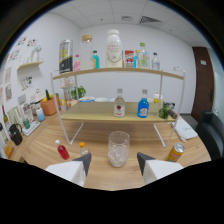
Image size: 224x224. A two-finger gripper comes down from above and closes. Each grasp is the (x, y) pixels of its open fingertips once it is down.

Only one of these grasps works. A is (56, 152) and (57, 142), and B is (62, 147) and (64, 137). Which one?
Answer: A

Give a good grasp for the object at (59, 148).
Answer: [[56, 149], [64, 145]]

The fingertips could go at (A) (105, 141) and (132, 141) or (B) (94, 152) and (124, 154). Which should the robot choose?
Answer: A

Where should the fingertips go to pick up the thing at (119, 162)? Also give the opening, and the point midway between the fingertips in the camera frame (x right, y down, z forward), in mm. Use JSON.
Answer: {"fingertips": [[105, 143], [132, 144]], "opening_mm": 86, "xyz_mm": [21, 99, 260]}

